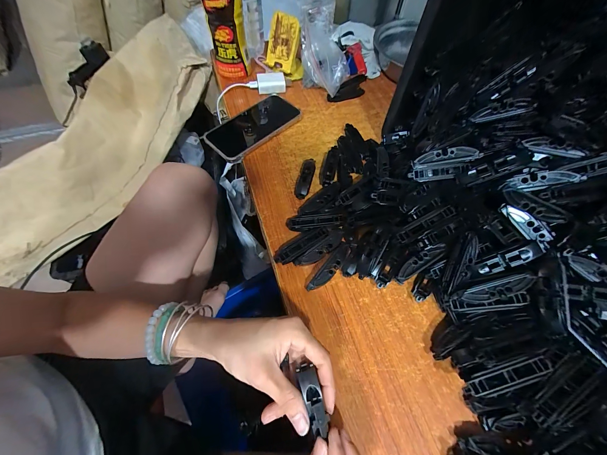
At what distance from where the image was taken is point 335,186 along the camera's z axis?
1.274 ft

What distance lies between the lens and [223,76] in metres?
0.527

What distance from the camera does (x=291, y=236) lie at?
0.361 meters

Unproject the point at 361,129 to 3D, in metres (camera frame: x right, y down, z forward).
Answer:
(0.106, -0.180, 0.474)

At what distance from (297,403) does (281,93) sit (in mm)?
508

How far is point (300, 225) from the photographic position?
352 millimetres

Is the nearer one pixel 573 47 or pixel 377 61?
pixel 573 47

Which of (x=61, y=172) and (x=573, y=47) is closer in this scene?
(x=573, y=47)

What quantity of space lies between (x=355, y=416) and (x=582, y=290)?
254 millimetres

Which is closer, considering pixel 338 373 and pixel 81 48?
pixel 338 373

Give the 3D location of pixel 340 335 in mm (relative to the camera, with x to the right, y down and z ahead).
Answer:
(43, 126, 302)

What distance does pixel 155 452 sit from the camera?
1.135ft

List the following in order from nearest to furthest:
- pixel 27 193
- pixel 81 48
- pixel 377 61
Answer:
pixel 377 61
pixel 27 193
pixel 81 48

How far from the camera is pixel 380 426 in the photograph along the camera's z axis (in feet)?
0.851

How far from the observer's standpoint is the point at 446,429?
0.261m

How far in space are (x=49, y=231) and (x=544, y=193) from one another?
0.973 metres

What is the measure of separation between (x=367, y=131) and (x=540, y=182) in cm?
26.9

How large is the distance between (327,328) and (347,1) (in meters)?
1.653

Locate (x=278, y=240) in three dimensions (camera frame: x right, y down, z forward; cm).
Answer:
(-3.5, 1.8, 36.1)

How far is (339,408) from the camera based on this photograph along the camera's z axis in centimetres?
26.7

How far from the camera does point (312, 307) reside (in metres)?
0.315

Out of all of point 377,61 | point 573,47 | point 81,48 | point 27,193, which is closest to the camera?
point 573,47

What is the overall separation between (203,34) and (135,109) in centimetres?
30.6
